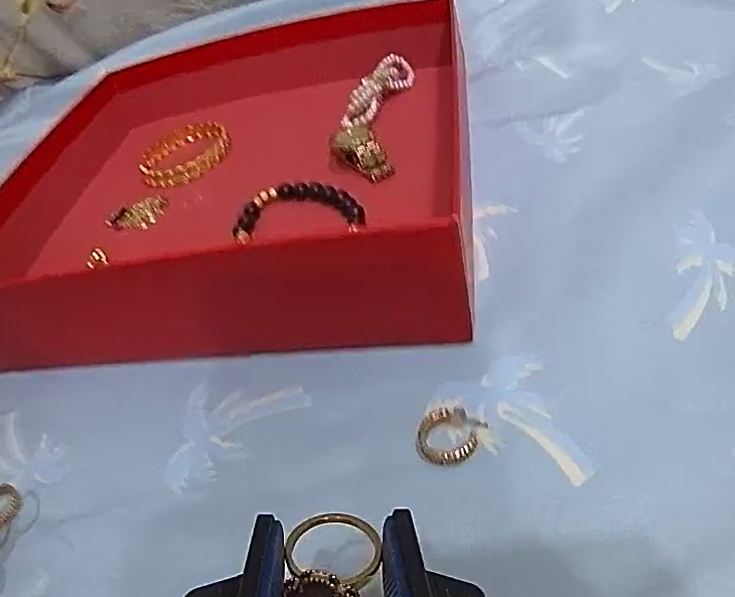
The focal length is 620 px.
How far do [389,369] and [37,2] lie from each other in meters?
0.529

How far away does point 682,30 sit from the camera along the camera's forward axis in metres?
0.325

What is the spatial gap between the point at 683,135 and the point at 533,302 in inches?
5.08

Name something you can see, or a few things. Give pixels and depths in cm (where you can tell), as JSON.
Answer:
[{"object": "red tray", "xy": [230, 308], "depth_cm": 20.3}, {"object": "gold ring", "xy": [331, 562]}]

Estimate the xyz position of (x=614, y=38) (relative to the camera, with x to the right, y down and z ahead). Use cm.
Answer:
(14.8, -16.0, 33.3)

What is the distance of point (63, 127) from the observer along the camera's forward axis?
1.143 ft

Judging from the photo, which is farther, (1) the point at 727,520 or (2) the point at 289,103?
(2) the point at 289,103

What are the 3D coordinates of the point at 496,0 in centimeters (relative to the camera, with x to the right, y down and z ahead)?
(8.6, -20.0, 37.6)

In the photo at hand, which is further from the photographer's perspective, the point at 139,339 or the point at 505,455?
the point at 139,339

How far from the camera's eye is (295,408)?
0.648ft

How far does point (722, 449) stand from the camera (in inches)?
5.99

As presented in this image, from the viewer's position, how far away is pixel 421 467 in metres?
0.171

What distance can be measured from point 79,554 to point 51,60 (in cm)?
54.6

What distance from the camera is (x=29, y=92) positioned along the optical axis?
0.550 metres

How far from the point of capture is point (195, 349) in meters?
0.221

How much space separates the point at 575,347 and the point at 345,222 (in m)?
0.117

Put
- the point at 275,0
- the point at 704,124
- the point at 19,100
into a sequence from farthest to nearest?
the point at 19,100 → the point at 275,0 → the point at 704,124

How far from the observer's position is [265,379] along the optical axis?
0.210 meters
